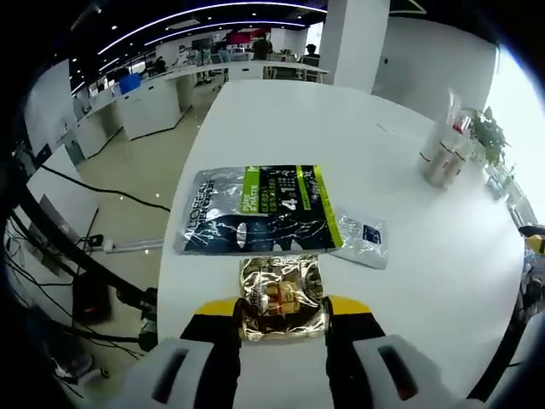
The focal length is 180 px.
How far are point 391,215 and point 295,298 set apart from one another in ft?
0.526

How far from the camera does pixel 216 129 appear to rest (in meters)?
0.296

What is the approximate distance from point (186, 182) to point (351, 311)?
219 millimetres

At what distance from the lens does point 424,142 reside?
0.403 m

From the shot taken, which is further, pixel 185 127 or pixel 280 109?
pixel 185 127

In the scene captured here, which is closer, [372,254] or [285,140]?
[372,254]

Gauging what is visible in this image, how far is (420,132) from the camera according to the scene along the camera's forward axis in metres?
0.471

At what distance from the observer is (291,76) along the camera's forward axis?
2384 millimetres

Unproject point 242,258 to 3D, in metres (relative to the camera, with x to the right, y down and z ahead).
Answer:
(-0.033, 0.036, 0.149)

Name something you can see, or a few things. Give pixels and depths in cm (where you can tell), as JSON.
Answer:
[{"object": "crinkled gold sachet", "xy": [283, 296], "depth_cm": 11.7}, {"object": "potted plant", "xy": [487, 129]}, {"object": "white table", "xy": [341, 129], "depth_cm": 33.5}, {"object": "small silver sachet", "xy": [363, 239], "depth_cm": 16.8}]

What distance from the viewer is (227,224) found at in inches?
6.58

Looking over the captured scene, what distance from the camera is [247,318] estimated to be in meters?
0.107

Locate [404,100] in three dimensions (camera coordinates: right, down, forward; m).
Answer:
(2.022, -1.875, 1.944)

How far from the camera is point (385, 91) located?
223.0 cm

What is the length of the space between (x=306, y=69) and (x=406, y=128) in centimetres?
190.8

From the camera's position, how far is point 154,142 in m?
1.681

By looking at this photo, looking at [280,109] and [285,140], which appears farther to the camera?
[280,109]

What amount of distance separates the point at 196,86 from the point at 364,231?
18.524 ft
